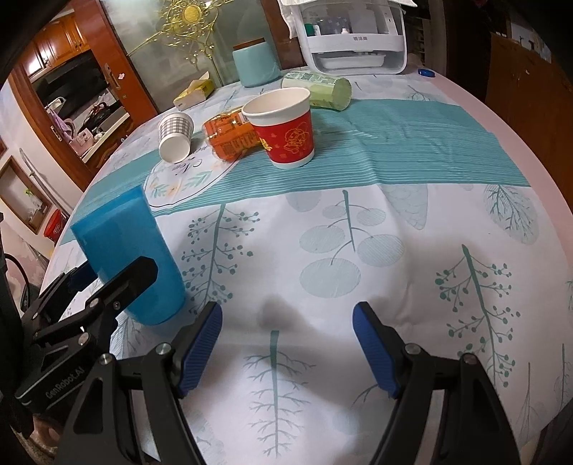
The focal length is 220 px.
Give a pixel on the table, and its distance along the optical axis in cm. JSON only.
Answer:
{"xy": [394, 233], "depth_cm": 16.1}

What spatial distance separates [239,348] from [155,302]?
0.234 feet

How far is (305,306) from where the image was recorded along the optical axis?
0.488 ft

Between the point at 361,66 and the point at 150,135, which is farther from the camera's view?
the point at 150,135

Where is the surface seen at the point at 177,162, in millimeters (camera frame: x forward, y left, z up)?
(314, 183, 141)

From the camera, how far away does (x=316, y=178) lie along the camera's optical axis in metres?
0.213

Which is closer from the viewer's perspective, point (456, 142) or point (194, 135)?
point (456, 142)

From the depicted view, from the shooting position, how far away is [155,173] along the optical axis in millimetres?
321

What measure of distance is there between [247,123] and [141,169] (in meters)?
0.284

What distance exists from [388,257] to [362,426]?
12.2 centimetres

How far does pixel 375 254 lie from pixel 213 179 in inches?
8.31

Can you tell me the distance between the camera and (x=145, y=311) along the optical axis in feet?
0.445

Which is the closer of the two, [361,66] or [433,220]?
[433,220]

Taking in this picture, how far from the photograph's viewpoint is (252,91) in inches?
17.33

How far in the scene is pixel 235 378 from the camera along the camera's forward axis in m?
0.131

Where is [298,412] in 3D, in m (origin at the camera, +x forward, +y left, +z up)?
(0.110, -0.007, -0.106)

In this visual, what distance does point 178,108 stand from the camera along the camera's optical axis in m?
0.517

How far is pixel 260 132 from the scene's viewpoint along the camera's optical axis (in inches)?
7.58
